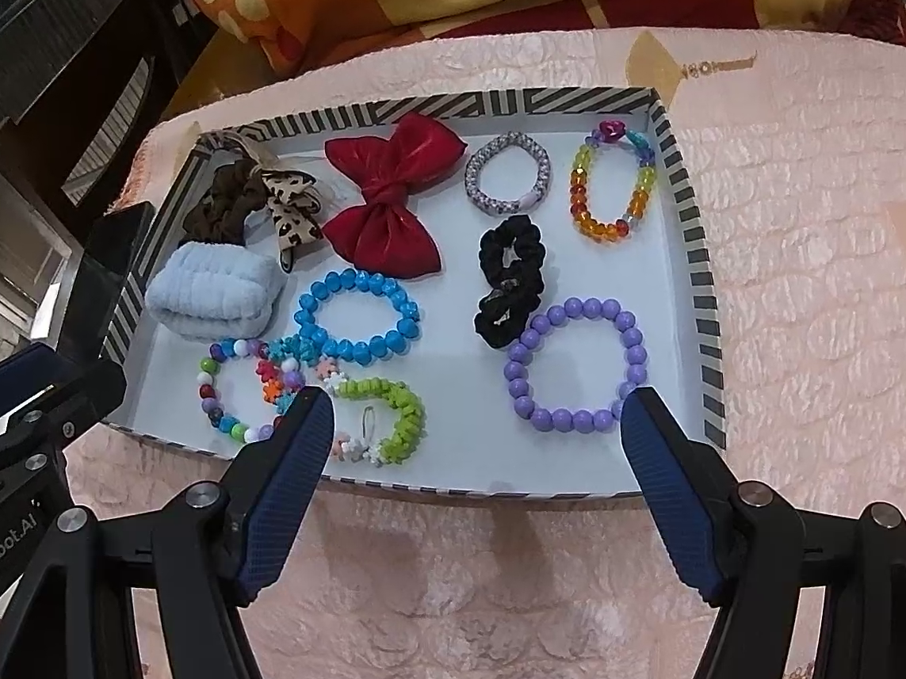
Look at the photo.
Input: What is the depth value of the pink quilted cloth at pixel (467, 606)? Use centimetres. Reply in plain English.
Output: The estimated depth of the pink quilted cloth at pixel (467, 606) from the camera is 17.0 cm.
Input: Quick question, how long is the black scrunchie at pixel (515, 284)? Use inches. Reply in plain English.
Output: Judging from the image, the black scrunchie at pixel (515, 284) is about 2.5 in long.
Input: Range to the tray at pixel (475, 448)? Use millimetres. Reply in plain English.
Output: The tray at pixel (475, 448) is at a depth of 208 mm.
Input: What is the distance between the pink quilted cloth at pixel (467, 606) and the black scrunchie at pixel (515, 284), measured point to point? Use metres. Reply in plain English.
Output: In the real scene, the pink quilted cloth at pixel (467, 606) and the black scrunchie at pixel (515, 284) are separated by 0.147 m, point to point.
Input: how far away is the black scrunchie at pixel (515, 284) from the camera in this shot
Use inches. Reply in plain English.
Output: The z-distance from the camera to the black scrunchie at pixel (515, 284) is 8.8 in.
